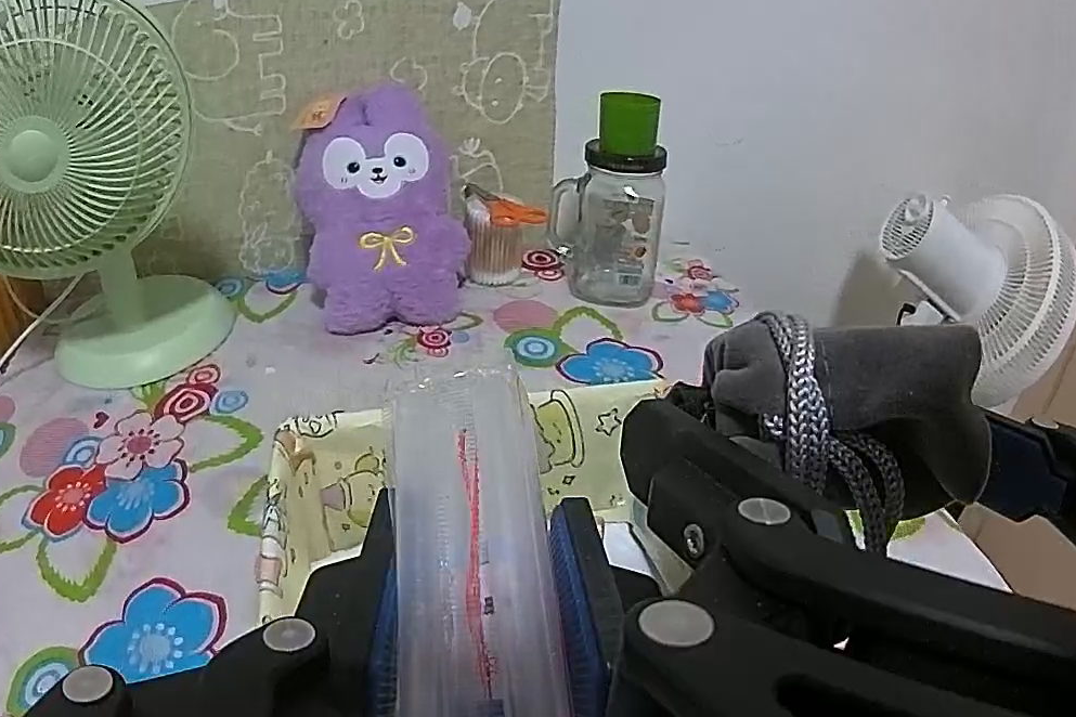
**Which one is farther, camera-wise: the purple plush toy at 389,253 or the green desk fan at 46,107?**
The purple plush toy is further.

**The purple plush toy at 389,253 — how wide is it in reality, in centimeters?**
Probably around 11.6 centimeters.

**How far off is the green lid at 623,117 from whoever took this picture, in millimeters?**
Roughly 518 millimeters from the viewpoint.

